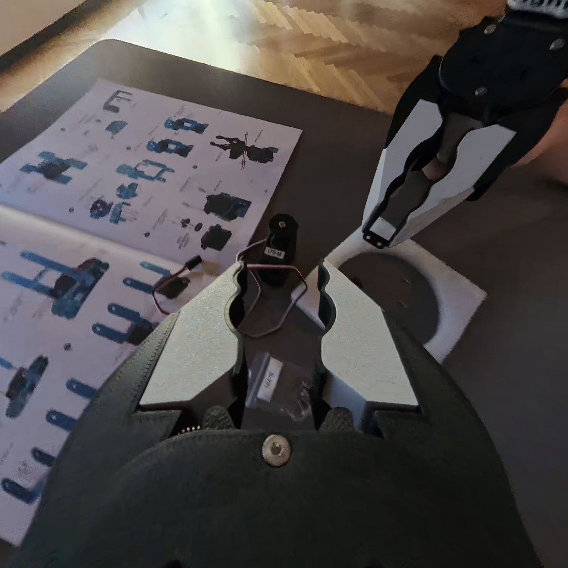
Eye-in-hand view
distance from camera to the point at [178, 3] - 254.5 centimeters
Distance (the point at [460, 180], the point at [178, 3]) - 396.8 centimeters
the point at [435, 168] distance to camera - 22.6 centimeters
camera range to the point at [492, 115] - 16.3 centimeters
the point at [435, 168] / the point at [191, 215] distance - 23.9 centimeters
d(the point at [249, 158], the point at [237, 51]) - 284.8 centimeters
